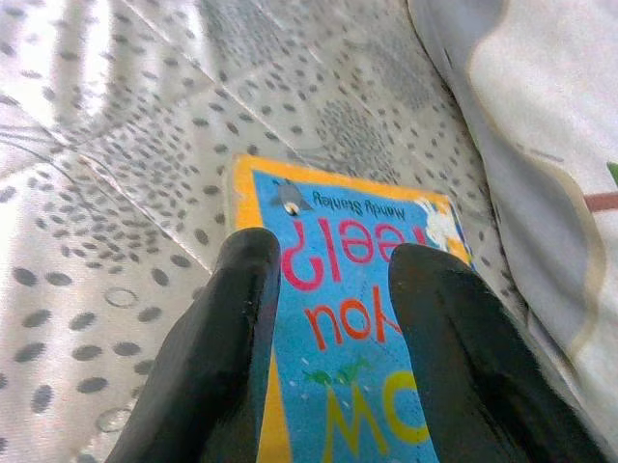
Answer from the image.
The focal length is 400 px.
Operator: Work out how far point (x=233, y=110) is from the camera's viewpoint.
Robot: Point (x=233, y=110) sits about 24 centimeters away.
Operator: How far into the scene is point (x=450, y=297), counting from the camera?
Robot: Maybe 7 centimeters.
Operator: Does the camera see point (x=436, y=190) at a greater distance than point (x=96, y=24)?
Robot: Yes.
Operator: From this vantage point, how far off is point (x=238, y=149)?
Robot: Approximately 23 centimeters.
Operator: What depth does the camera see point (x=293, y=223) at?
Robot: Maybe 21 centimeters.
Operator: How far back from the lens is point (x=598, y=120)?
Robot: Its depth is about 24 centimeters.
